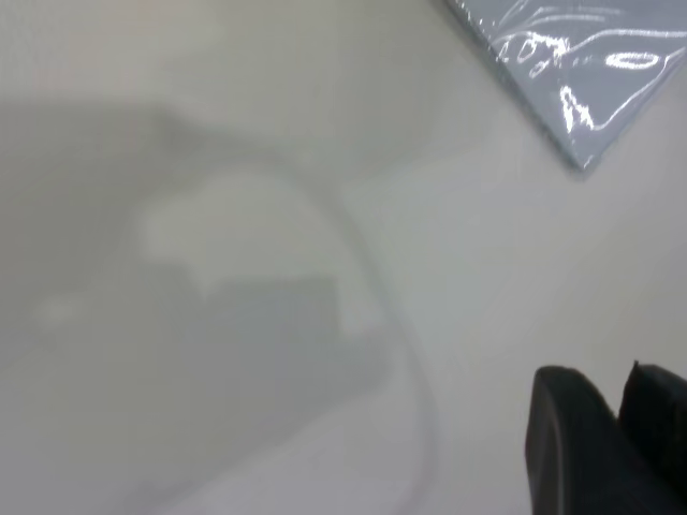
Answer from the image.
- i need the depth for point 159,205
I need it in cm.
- I'd say 20.2 cm.
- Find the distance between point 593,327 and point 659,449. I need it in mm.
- 175 mm or so.
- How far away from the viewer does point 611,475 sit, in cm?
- Depth: 8.9 cm.
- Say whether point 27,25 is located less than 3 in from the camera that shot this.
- No.
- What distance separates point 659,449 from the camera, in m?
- Somewhere near 0.114 m.
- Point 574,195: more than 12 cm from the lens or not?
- Yes.
